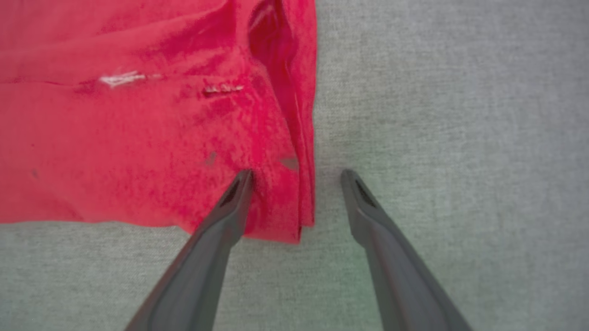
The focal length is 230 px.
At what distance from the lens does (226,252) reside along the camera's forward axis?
7.3 centimetres

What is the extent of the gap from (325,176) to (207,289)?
0.205 ft

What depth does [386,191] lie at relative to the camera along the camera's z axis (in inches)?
4.01

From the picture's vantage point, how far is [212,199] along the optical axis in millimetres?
101

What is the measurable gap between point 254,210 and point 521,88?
0.14 m

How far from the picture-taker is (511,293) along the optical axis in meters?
0.10

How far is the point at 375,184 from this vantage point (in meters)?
0.10

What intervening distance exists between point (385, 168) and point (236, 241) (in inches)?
2.78

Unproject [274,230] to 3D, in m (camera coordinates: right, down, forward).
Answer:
(-0.008, 0.031, 0.102)

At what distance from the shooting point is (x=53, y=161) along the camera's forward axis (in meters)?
0.10

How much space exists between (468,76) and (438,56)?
17 millimetres

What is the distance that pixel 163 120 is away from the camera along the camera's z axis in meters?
0.10

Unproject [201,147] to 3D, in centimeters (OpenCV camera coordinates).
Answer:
(-4.1, -0.7, 10.1)

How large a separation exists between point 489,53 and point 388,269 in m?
0.11

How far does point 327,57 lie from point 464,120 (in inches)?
2.72

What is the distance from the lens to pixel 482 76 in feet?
0.34

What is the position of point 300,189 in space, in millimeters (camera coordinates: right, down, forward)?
(3, 12, 101)

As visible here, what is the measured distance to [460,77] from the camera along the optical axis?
102mm
